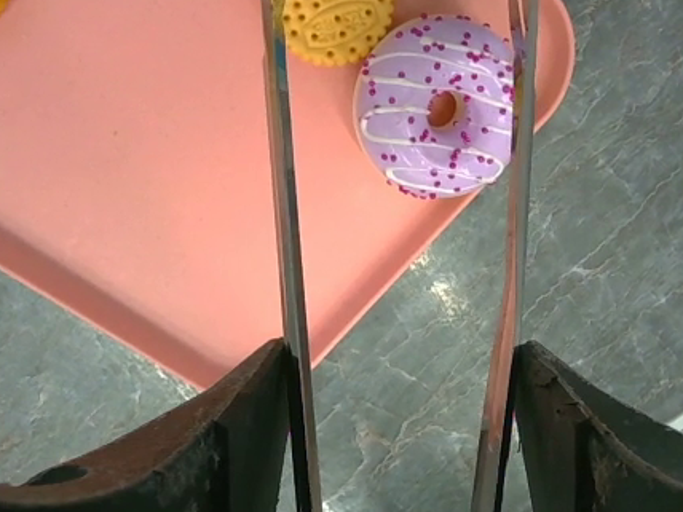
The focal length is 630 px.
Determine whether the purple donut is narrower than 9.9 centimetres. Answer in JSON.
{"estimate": true}

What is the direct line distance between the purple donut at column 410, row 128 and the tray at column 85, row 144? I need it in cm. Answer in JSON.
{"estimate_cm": 12.2}

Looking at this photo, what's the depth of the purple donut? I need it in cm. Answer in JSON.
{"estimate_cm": 22.8}

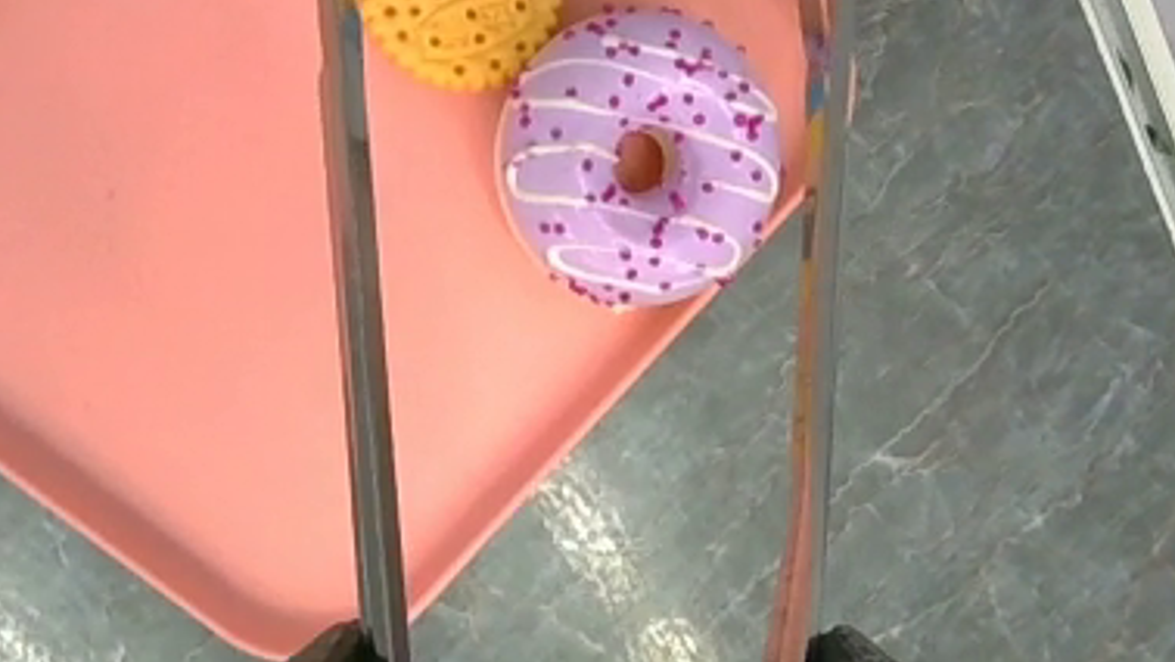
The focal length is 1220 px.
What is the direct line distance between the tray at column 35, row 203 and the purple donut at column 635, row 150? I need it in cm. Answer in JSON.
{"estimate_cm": 14.1}

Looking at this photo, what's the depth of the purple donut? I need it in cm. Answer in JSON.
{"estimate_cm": 29.5}

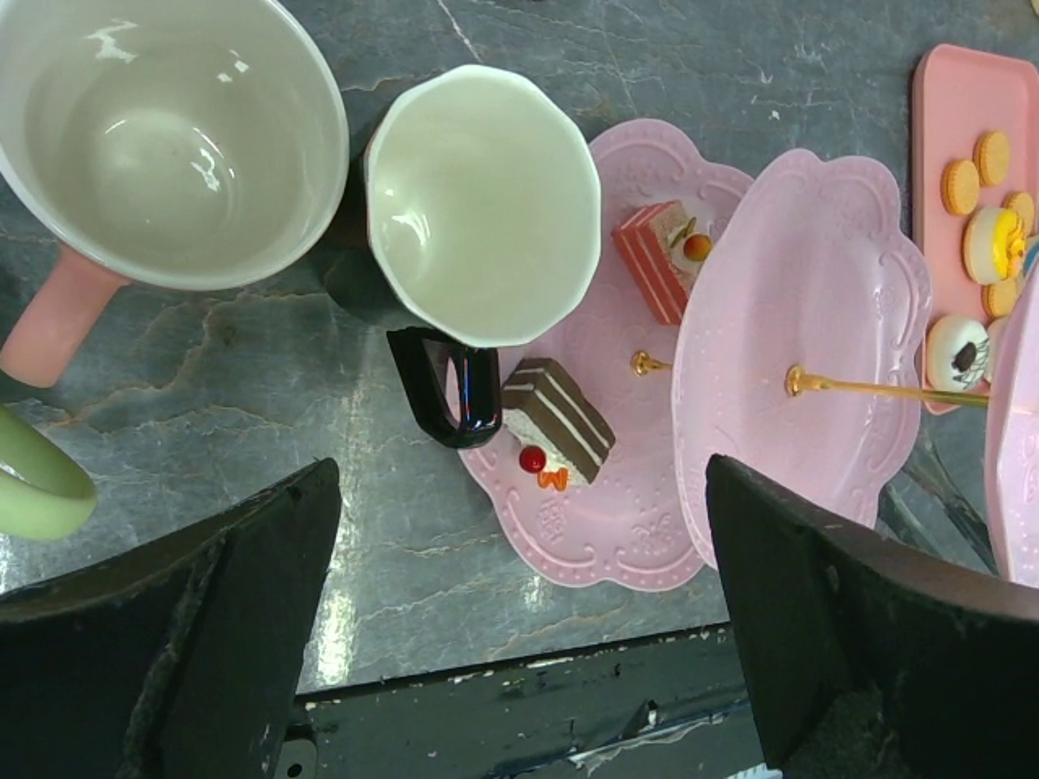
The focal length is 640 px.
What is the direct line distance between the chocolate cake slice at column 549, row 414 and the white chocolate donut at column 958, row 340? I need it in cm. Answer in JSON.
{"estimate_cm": 41.6}

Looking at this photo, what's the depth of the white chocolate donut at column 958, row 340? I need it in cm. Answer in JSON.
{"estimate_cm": 52.9}

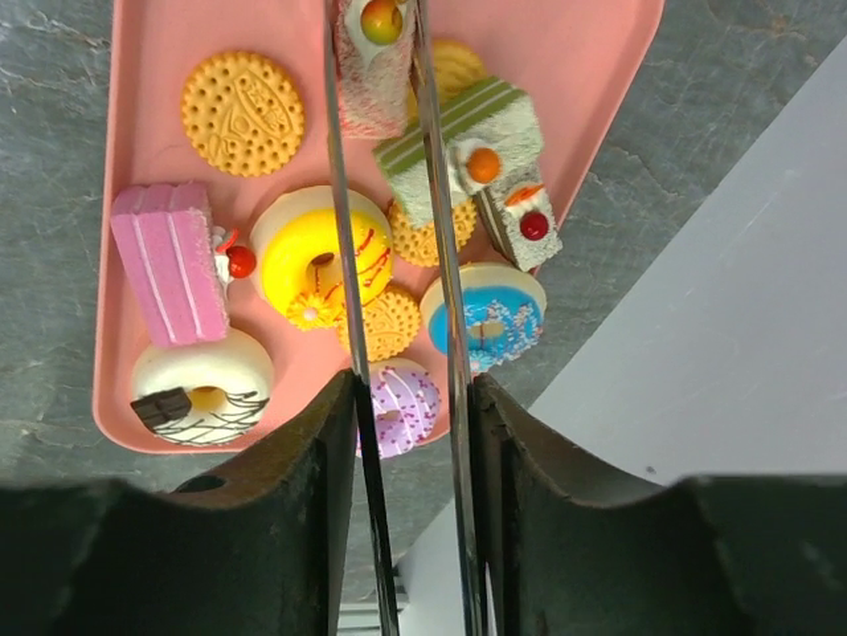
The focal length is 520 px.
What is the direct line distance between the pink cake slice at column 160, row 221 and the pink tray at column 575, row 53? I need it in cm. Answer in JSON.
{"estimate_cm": 20.2}

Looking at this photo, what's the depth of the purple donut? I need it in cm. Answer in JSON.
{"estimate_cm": 29.6}

